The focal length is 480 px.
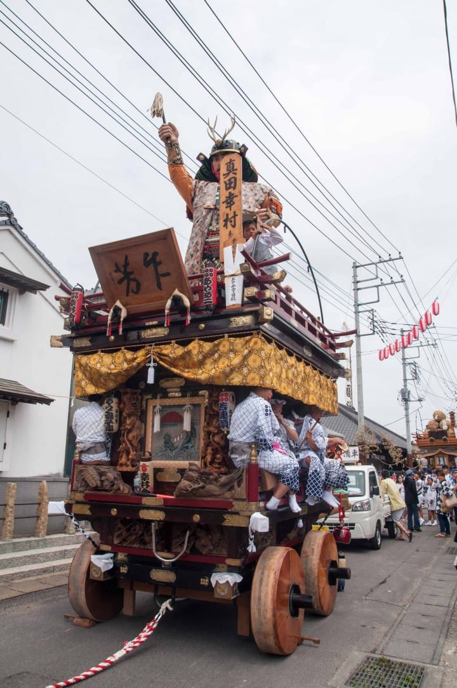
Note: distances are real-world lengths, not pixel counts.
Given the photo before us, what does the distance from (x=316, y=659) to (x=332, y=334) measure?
15.5 ft

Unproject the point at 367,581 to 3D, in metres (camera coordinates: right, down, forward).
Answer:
(2.40, 4.10, 8.30)

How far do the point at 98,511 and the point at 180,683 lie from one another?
1927 millimetres

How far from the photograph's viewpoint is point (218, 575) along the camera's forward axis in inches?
179

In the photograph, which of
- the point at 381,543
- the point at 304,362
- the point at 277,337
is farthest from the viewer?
the point at 381,543

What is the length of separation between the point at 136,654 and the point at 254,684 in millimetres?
1273

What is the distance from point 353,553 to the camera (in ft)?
37.1

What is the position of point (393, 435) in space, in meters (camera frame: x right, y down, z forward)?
(13.60, 7.54, 39.50)

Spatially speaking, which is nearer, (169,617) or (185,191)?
(169,617)

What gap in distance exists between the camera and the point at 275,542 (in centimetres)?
556

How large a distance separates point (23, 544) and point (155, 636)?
4507 mm

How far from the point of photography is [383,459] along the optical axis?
107 ft

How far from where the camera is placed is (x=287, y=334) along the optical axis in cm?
599

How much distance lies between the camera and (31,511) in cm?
937

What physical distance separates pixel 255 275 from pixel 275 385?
121 centimetres

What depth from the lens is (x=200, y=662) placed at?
450 cm

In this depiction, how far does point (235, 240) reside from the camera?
5.54 m

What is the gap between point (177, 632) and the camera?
533cm

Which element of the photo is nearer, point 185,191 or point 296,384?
point 296,384

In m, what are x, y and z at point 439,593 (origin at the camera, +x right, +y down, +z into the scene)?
(3.27, 3.87, 7.45)

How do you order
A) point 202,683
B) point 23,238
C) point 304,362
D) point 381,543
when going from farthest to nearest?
1. point 381,543
2. point 23,238
3. point 304,362
4. point 202,683

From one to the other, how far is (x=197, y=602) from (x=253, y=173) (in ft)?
21.0
